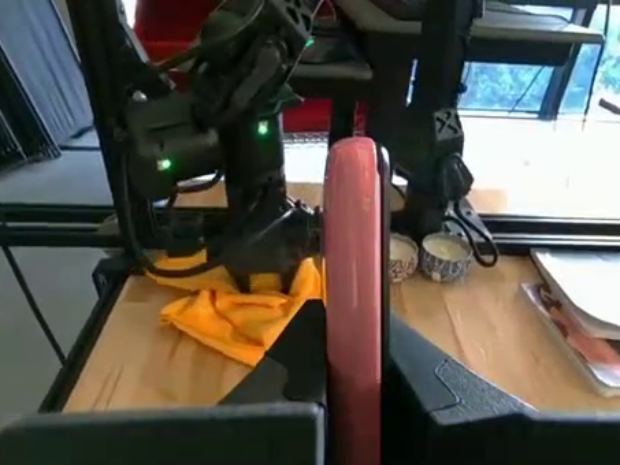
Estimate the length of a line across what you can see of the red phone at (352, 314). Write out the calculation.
True span: about 1.0 cm
Edges: (326, 314), (386, 314)
Span in the image = 386 - 326 = 60 px
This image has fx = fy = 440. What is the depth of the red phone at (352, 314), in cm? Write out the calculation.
Depth = focal length * true span / span in the image = 440 * 1.0 / 60 = 7.3 cm
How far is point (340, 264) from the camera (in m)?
0.076
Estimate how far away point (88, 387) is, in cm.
39.1
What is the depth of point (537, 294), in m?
0.520
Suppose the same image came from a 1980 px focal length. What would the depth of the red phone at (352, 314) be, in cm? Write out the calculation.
Depth = focal length * true span / span in the image = 1980 * 1.0 / 60 = 33.0 cm
